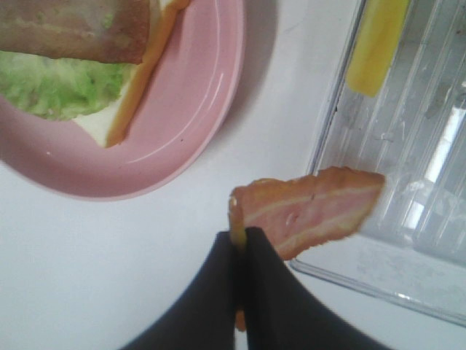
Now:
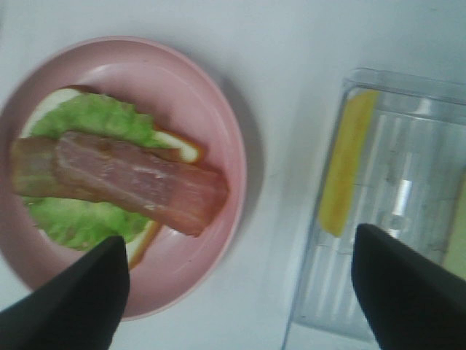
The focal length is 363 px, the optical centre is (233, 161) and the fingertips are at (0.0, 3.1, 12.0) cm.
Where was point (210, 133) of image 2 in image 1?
out of view
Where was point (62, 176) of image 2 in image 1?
[12, 23]
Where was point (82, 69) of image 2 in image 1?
out of view
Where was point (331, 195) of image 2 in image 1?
[369, 30]
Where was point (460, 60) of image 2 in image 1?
out of view
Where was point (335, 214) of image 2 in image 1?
[371, 58]
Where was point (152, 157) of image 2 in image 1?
out of view
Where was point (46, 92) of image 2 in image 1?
out of view
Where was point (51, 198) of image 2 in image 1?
[4, 53]
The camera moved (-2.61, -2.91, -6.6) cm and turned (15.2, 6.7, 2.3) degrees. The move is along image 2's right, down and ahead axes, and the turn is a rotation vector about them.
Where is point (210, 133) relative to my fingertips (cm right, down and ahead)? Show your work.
Match in image 1: out of view, so can't triangulate
Depth by eye ≈ 28.1 cm
Right of the camera = (x − centre x) × depth / focal length = (210 − 233) × 28.1 / 363 = -1.8 cm
Down from the camera = (y − centre y) × depth / focal length = (133 − 161) × 28.1 / 363 = -2.2 cm
From the fingertips = (right, down, depth) − fingertips = (-1.8, -2.2, 28.1) − (0.0, 3.1, 12.0) = (-1.8, -5.3, 16.1) cm
Between the fingers? no
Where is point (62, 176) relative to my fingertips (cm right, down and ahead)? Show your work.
Match in image 1: (12, 23)
Lens distortion: small
Corrected for the turn = (12, 23) rotated by (-15.2, -6.7, -2.3) degrees = (-38, 129)
Parallax in x = -38 − 62 = -100 px
Pixels from centre = -38 − 233 = -271 px
Depth = (focal length × move right − pixels from centre × move ahead) / parallax = (363 × (-2.61) − (-271) × (-6.6)) / (-100) = (-947.43 − 1788.6) / (-100) = -2736.03 / (-100) = 27.4 cm
Right of the camera ≈ -12.7 cm
Down from the camera ≈ 1.1 cm
From the fingertips = (right, down, depth) − fingertips = (-12.7, 1.1, 27.4) − (0.0, 3.1, 12.0) = (-12.7, -2.0, 15.4) cm
Between the fingers? no
